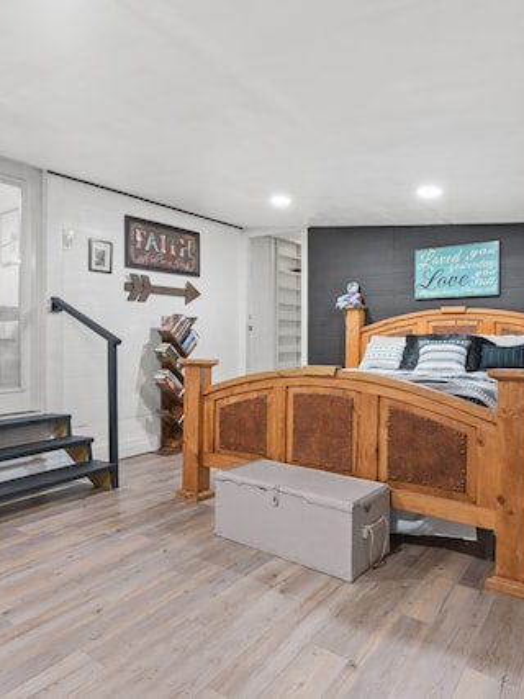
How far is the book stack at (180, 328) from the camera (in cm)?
465.4
